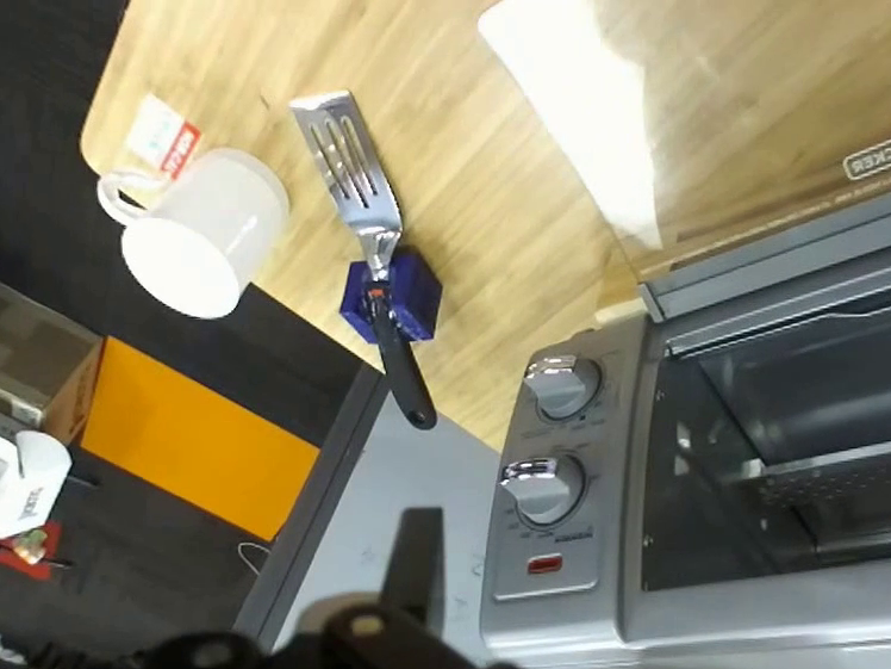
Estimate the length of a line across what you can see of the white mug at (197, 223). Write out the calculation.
Actual size: about 9.0 cm
Opposite edges: (186, 167), (217, 317)
Apparent size = sqrt((217 - 186)^2 + (317 - 167)^2) = 153 px
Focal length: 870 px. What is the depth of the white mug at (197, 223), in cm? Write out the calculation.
Distance from the camera = focal length * actual size / apparent size = 870 * 9.0 / 153 = 51.2 cm
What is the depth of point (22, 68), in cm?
140.8
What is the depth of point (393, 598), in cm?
12.5
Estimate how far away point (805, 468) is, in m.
0.500
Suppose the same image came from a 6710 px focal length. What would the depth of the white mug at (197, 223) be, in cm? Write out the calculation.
Distance from the camera = focal length * actual size / apparent size = 6710 * 9.0 / 153 = 394.7 cm
